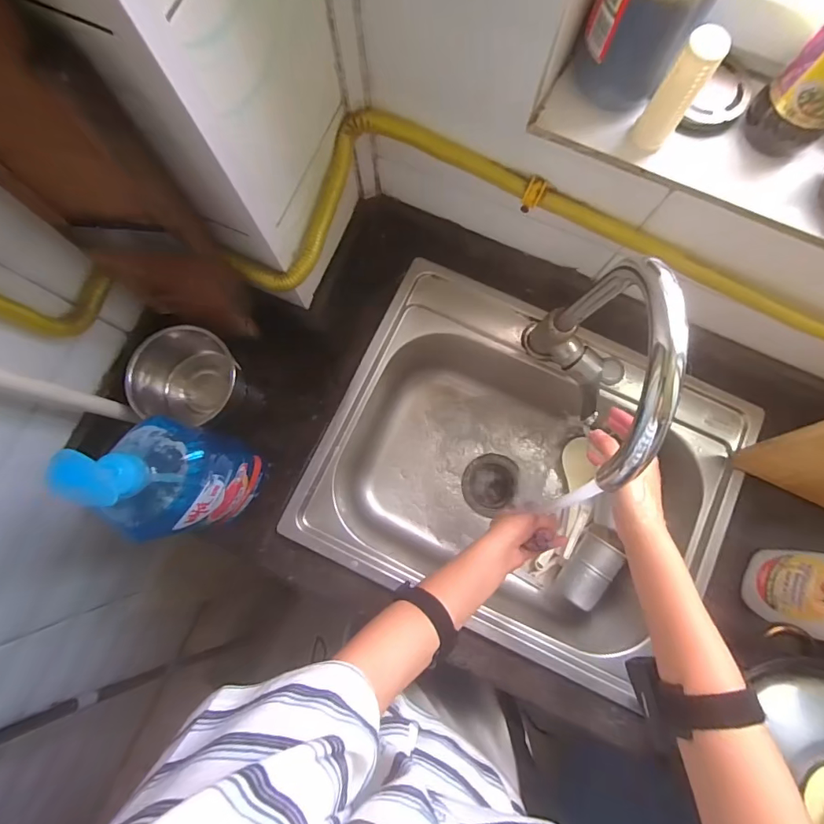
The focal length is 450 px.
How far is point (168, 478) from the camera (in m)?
0.406
